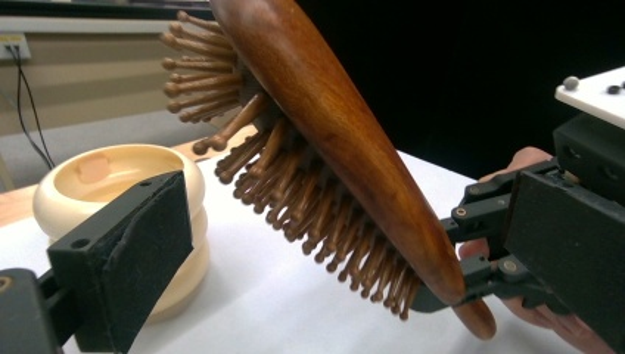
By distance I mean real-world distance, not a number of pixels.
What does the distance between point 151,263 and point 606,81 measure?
0.637 ft

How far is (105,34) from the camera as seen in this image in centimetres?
120.1

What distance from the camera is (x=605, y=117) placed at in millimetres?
135

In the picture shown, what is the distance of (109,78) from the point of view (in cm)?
125.9

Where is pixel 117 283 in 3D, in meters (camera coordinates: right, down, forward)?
(-0.038, 0.021, 0.062)

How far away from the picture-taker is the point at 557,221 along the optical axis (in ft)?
0.250

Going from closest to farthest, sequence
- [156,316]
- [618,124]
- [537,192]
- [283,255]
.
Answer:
[537,192] → [618,124] → [156,316] → [283,255]

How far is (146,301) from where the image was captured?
72 mm

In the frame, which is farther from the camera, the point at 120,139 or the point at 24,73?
the point at 120,139

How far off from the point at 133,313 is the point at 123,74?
4.877 feet

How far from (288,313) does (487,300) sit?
0.175m

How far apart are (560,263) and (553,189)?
18 millimetres

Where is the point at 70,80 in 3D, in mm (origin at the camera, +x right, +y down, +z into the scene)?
(-900, -360, 1177)

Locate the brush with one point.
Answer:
(347, 139)

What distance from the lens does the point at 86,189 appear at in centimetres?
23.2

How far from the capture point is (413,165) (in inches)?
19.15

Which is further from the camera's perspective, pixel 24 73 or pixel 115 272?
pixel 24 73

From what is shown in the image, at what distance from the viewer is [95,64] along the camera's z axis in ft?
3.977
